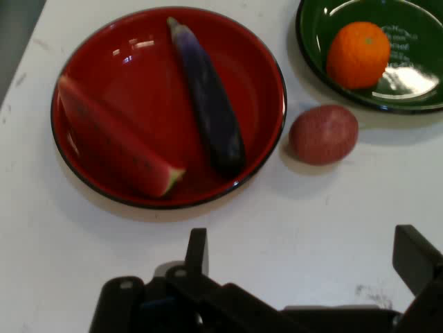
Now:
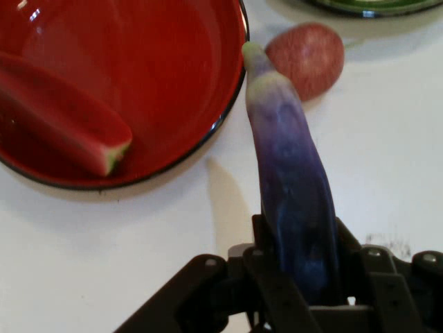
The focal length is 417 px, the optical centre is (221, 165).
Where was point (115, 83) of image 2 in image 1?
[173, 126]
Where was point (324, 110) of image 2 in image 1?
[338, 175]
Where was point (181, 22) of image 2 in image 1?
[233, 90]
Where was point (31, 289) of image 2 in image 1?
[72, 279]
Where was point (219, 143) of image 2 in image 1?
[248, 186]
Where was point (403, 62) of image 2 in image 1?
[406, 149]
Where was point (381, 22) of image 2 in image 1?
[391, 115]
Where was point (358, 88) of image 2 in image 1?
[367, 163]
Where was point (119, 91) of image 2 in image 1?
[175, 133]
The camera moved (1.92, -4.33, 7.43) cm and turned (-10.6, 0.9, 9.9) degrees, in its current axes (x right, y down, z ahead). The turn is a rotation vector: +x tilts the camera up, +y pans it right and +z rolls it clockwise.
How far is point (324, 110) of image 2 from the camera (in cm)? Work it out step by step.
Same point in image 1: (338, 175)
Lens distortion: small
Without the rotation = (338, 175) rotated by (10.6, -0.9, -9.9) degrees = (326, 78)
Disparity in y = 78 - 110 = -32 px
Pixels from centre = 78 - 165 = -87 px
Depth = (focal length · move down - pixels from centre · move ahead) / disparity = (417 · (-4.33) - (-87) · 7.43) / (-32) = (-1805.61 - (-646.41)) / (-32) = -1159.2 / (-32) = 36.2 cm
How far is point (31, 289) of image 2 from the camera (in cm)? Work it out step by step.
Same point in image 1: (72, 279)
Lens distortion: small
Without the rotation = (72, 279) rotated by (10.6, -0.9, -9.9) degrees = (85, 223)
Disparity in y = 223 - 289 = -66 px
Pixels from centre = 223 - 165 = 58 px
Depth = (focal length · move down - pixels from centre · move ahead) / disparity = (417 · (-4.33) - 58 · 7.43) / (-66) = (-1805.61 - 430.94) / (-66) = -2236.55 / (-66) = 33.9 cm
